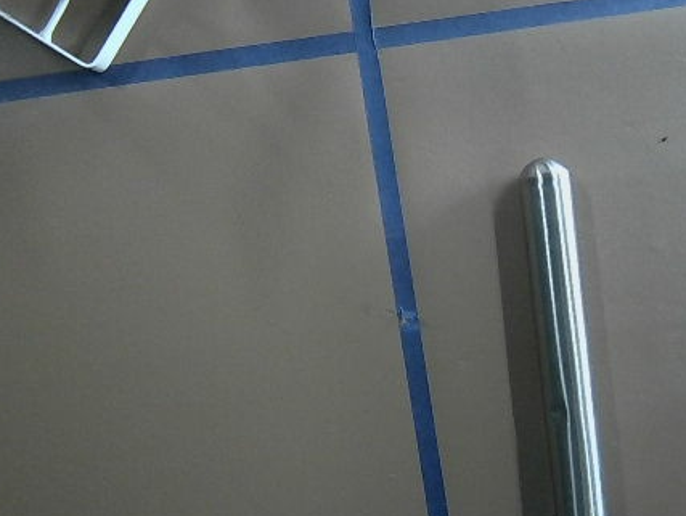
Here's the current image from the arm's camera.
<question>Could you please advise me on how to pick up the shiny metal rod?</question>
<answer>Please grip it firmly across its shaft, as its smooth, rounded surface could slip or roll.</answer>
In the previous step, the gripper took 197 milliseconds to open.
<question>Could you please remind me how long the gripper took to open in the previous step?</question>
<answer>197 milliseconds.</answer>
<question>Is the muddler at (564, 404) in excess of 500 mm from the lens?</question>
<answer>Nope.</answer>
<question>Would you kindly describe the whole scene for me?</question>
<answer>A shiny, round-ended metal rod lies on the right side of a plain brownish surface. Strips of blue tape cross the surface, dividing it into sections. Part of a white frame-like object is visible in the top left corner.</answer>
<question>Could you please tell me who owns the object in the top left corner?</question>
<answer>Sorry, I can't tell from a photo.</answer>
